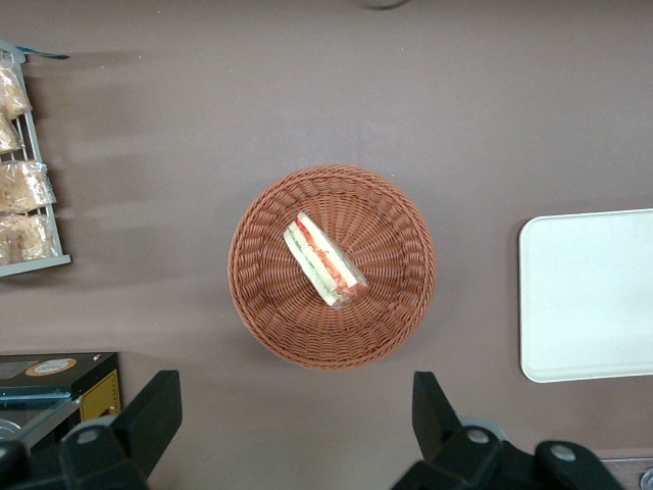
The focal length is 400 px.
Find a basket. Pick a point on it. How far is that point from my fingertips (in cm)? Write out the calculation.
Where the fingertips would meet: at (299, 377), depth ≈ 16.3 cm
Basket: at (370, 218), depth ≈ 59.2 cm
Forward = object depth - fingertip depth = 59.2 - 16.3 = 42.9 cm
Right of the fingertips ≈ 7.4 cm
Down from the fingertips ≈ -9.9 cm
Distance = √(forward² + right² + down²) = √(42.9² + 7.4² + (-9.9)²) = 44.6 cm
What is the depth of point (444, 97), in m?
0.588
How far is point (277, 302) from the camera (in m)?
0.607
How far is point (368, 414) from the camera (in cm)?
64.2
